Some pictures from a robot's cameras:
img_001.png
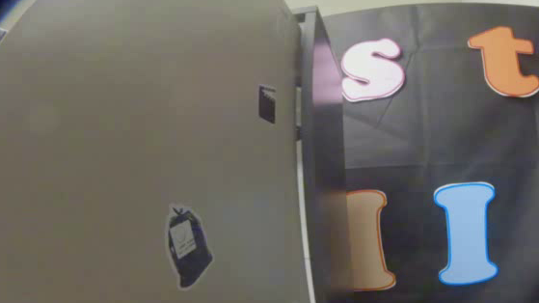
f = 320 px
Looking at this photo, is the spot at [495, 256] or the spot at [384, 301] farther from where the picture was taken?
the spot at [384, 301]

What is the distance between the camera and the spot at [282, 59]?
approximately 36.8 centimetres

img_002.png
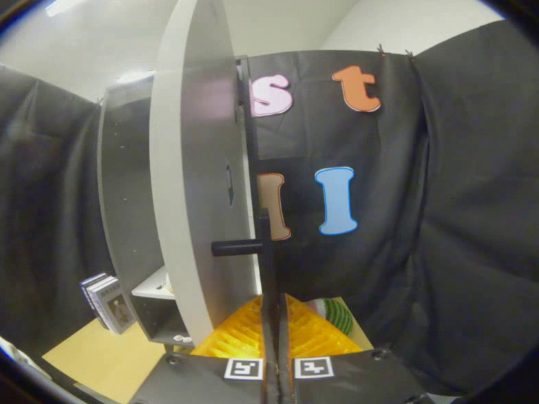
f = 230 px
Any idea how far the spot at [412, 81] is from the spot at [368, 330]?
approximately 137.0 centimetres

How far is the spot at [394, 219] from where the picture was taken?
approximately 78.4 centimetres

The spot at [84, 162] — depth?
approximately 85.2 centimetres

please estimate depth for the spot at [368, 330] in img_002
approximately 90.9 centimetres

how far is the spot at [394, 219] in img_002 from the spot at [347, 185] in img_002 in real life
approximately 24.1 centimetres

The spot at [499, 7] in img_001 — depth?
approximately 66.3 centimetres

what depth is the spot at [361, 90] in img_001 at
approximately 82.0 centimetres

